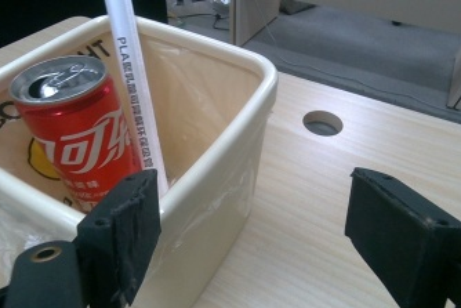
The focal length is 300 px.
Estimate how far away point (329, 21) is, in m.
2.030
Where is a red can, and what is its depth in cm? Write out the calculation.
Position in the image: (62, 93)
Opposite edges: (43, 149), (118, 102)
Apparent span = √((118 − 43)² + (149 − 102)²) = 89 px
True span ≈ 5.2 cm
Depth = focal length × true span ÷ apparent span = 300 × 5.2 ÷ 89 = 17.5 cm
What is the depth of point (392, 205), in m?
0.076
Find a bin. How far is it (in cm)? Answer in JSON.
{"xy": [213, 80], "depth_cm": 23.1}
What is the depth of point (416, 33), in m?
1.912
